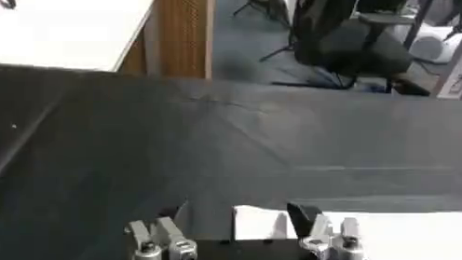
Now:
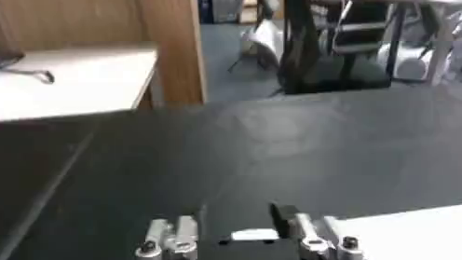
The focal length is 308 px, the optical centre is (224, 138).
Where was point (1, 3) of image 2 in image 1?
out of view
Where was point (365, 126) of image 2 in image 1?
[438, 161]
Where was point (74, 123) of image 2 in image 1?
[29, 81]
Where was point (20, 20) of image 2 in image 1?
out of view
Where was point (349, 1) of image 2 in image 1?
out of view
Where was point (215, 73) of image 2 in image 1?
[219, 15]
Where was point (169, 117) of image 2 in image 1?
[165, 96]
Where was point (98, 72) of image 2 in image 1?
[79, 1]
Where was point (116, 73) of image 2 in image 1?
[103, 7]
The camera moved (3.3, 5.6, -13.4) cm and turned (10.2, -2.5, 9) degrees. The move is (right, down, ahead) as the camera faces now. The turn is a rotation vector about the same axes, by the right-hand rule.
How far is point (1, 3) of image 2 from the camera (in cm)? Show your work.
Same point in image 1: out of view, so can't triangulate
Depth by eye ≈ 108.6 cm
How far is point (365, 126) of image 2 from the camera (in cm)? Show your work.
Same point in image 1: (438, 161)
Lens distortion: small
With the camera's turn undone = (438, 161) rotated by (-10.2, 2.5, -9) degrees = (469, 182)
Parallax in x = 469 - 365 = 104 px
Pixels from centre = 469 - 224 = 245 px
Depth = (focal length · move right - pixels from centre · move ahead) / parallax = (308 · 3.3 - 245 · (-13.4)) / 104 = (1016.4 - (-3283)) / 104 = 4299.4 / 104 = 41.3 cm
